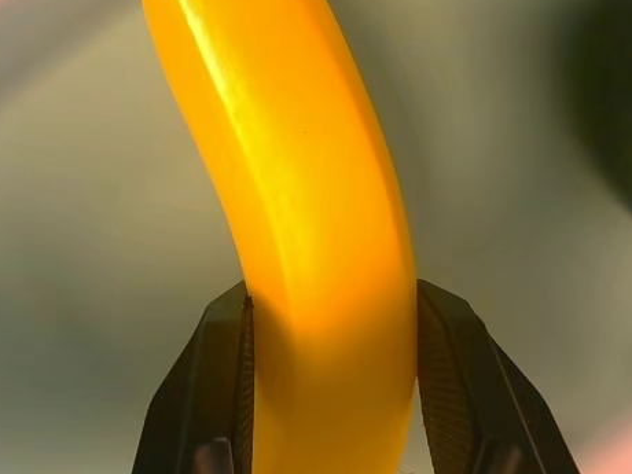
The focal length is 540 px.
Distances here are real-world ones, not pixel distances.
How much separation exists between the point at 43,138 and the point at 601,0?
0.156m

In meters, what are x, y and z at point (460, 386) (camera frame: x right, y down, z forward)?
(0.024, 0.025, 0.090)

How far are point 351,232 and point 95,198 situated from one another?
0.233 ft

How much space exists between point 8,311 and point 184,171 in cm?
5.8

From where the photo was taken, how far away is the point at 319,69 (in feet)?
0.329

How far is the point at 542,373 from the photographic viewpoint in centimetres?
17.8

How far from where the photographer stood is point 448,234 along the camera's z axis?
0.162 meters

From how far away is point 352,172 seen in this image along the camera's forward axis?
104mm

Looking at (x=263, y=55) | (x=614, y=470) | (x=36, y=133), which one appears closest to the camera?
(x=263, y=55)

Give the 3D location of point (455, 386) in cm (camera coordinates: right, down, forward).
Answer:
(2.4, 2.6, 9.3)

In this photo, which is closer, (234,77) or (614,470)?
(234,77)

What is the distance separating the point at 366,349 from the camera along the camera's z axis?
0.109m

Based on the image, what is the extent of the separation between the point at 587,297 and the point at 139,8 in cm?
15.8

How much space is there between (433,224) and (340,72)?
71mm

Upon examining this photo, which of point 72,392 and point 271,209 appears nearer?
point 271,209

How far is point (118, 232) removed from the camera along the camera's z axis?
0.139 meters

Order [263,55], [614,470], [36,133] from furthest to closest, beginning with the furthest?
1. [614,470]
2. [36,133]
3. [263,55]

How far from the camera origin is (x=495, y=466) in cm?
8.0

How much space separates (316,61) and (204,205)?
0.057 m

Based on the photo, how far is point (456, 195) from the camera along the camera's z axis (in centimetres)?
16.1

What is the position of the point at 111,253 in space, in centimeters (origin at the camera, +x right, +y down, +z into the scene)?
(-5.4, 0.4, 13.9)

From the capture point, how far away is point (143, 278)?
0.142 m

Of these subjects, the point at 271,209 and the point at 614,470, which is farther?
the point at 614,470
